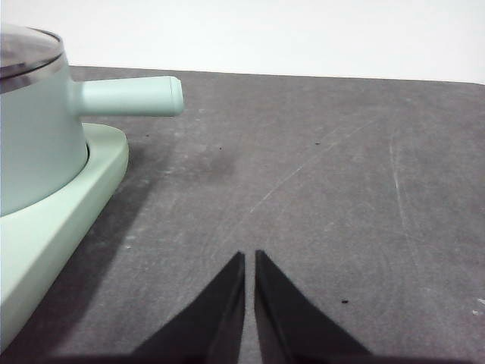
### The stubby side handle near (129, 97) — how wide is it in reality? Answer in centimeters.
2.8 cm.

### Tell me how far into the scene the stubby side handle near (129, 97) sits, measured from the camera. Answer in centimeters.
26.3 cm.

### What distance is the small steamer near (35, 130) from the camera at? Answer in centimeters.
22.5 cm.

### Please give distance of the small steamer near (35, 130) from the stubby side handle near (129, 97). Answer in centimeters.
6.9 cm.

